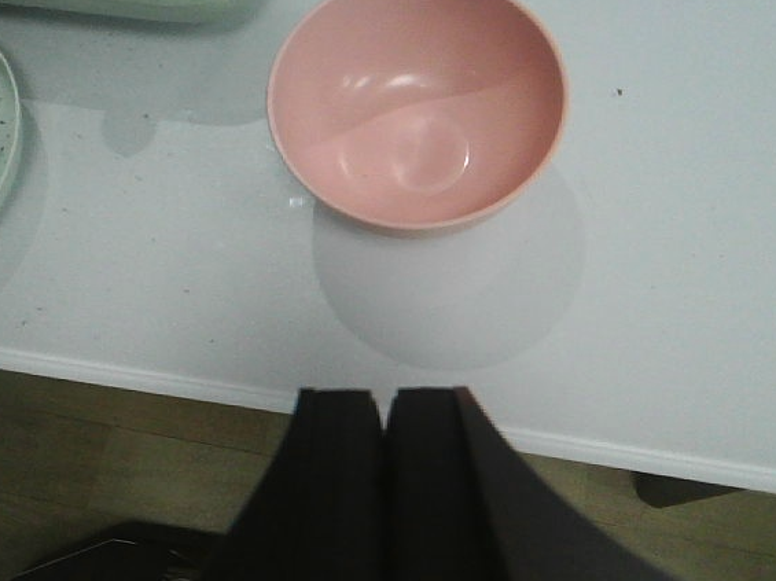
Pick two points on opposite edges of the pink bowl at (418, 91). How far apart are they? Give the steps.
Actual span ≈ 13.4 cm
Opposite edges: (268, 100), (565, 100)
Apparent span = 565 - 268 = 297 px
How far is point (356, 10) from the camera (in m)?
0.331
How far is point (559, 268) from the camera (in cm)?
32.7
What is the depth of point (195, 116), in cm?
36.9
